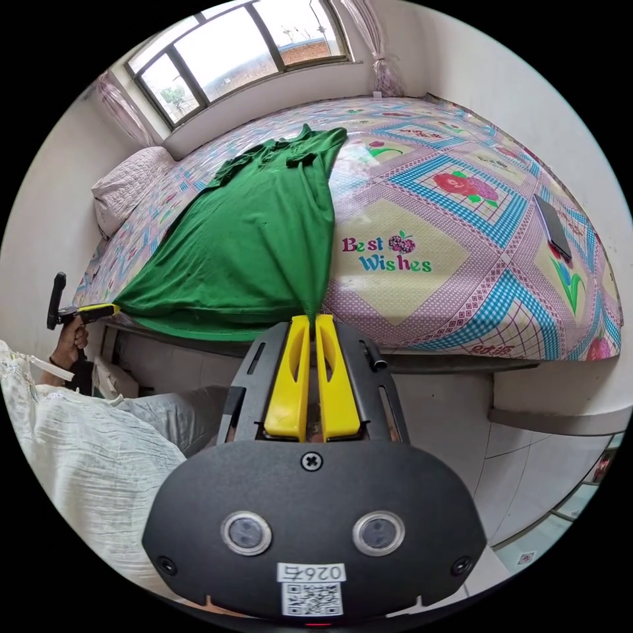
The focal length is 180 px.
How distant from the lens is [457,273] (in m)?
0.25

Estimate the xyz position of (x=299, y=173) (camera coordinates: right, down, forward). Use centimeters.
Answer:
(-5.1, -40.5, 41.4)

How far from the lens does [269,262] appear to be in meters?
0.32

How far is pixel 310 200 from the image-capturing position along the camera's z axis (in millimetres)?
332

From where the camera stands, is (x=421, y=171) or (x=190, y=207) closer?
(x=421, y=171)

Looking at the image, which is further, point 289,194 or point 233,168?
point 233,168

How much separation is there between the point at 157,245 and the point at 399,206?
801 millimetres

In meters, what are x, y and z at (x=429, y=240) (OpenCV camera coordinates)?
(0.194, -0.138, 0.268)

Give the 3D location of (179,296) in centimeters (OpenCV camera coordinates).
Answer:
(-31.8, -5.5, 35.4)

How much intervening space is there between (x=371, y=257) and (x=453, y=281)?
143 millimetres

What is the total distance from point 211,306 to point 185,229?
38.7 cm

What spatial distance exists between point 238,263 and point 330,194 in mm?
239

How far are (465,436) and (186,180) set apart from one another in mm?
2403

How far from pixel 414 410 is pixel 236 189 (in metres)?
1.31

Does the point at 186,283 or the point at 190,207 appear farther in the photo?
the point at 190,207

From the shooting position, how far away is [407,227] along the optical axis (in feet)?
0.93

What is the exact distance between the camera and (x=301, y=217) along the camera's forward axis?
0.32 metres

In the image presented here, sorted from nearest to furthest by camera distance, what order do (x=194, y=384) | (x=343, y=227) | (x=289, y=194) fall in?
(x=343, y=227) < (x=289, y=194) < (x=194, y=384)

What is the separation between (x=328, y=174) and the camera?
1.277ft

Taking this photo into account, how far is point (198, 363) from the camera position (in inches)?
54.04

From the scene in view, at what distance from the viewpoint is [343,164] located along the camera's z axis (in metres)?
0.40

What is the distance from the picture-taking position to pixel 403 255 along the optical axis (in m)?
0.28

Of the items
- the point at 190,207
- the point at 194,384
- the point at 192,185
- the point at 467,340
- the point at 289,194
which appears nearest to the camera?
the point at 467,340
